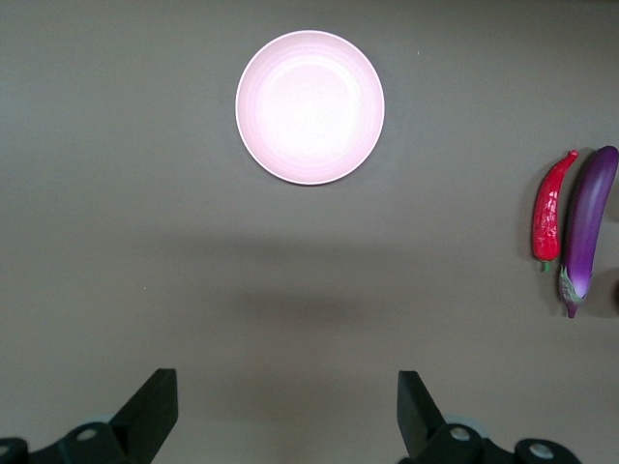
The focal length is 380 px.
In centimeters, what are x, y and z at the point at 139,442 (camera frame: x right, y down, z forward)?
(-5.5, 6.5, 11.8)

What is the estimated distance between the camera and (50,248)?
546 millimetres

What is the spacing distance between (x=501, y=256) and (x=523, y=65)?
27.1cm

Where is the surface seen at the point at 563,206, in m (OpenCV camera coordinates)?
(0.369, -0.044, 0.547)

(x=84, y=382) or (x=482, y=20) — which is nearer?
(x=482, y=20)

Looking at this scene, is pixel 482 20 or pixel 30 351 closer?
pixel 482 20

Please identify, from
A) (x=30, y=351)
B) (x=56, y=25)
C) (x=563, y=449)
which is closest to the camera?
(x=563, y=449)

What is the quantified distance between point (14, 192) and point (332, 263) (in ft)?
1.53

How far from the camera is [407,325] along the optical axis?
22.39 inches

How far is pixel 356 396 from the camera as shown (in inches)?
23.02

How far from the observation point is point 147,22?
500 mm

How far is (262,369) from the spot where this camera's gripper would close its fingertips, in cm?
44.2

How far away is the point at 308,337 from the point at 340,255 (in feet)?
0.45

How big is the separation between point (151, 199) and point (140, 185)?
0.98 inches

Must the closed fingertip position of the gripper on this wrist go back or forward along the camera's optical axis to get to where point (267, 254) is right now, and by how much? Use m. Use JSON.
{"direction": "forward", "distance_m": 0.386}

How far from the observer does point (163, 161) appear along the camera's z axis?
0.53 m

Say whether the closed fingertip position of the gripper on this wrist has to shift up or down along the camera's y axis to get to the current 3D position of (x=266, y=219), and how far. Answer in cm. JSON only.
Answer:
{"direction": "up", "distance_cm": 8.6}

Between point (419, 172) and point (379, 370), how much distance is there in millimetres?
306

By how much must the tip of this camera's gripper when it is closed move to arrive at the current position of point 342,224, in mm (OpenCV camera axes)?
(54, -79, 380)

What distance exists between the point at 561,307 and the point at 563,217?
0.14 meters

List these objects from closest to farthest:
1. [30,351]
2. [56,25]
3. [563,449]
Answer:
[563,449]
[56,25]
[30,351]

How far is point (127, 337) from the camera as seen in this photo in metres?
0.57

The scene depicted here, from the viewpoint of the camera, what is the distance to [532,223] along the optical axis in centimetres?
54.8

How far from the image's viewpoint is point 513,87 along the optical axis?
519mm

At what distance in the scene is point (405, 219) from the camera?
1.788 ft

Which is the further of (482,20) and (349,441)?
(349,441)

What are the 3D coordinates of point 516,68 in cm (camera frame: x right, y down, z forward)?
(28.3, -23.3, 51.4)
